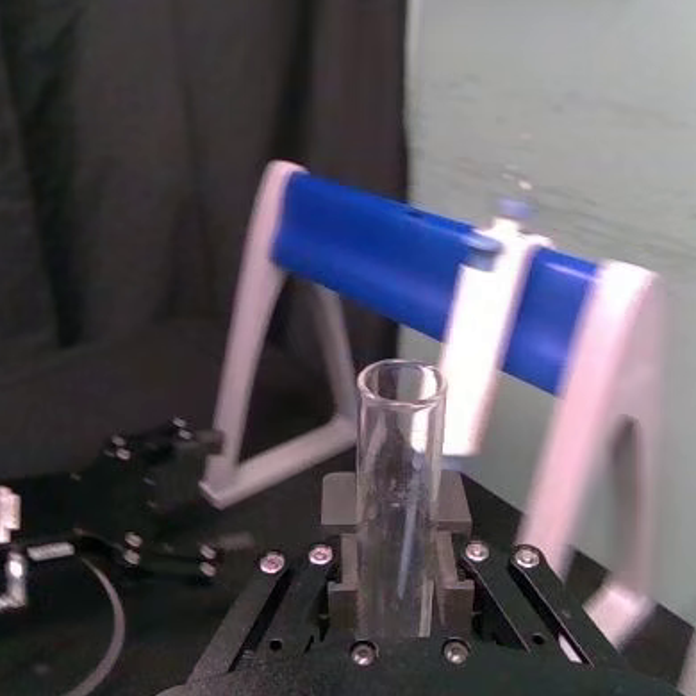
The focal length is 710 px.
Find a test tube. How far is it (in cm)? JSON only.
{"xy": [400, 391], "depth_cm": 14.0}
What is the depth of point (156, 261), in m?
0.86
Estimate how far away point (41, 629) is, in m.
0.46
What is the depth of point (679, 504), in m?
0.81
